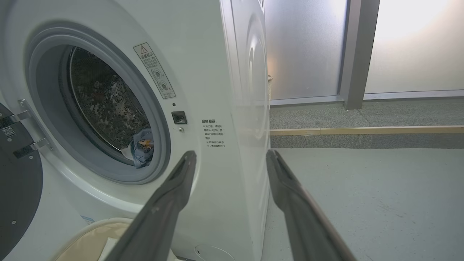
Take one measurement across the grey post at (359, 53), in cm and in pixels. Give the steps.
Physical size ≈ 12.8 cm
Opposite edges: (344, 52), (370, 55)
Apparent size = √((370 - 344)² + (55 - 52)²) = 26 px
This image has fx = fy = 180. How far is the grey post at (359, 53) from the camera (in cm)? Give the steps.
Depth = focal length × physical size / apparent size = 180 × 12.8 / 26 = 88.6 cm
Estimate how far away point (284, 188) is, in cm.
8.3
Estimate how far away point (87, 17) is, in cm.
25.1
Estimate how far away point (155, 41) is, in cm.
22.8
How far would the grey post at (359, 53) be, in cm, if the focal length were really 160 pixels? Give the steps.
Depth = focal length × physical size / apparent size = 160 × 12.8 / 26 = 78.8 cm
